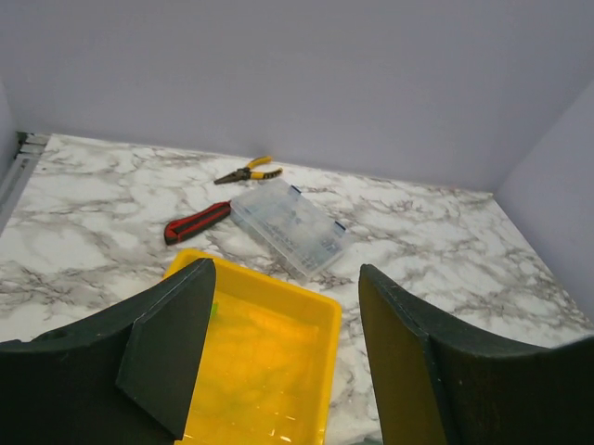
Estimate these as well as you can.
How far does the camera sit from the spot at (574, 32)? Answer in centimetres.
74.9
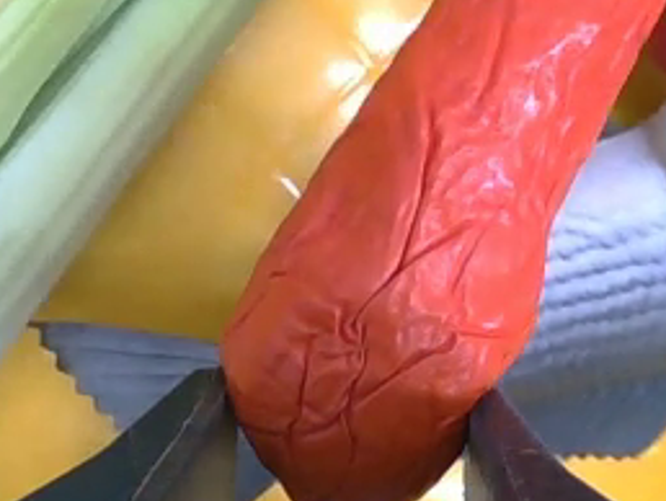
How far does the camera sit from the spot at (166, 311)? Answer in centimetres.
20.3
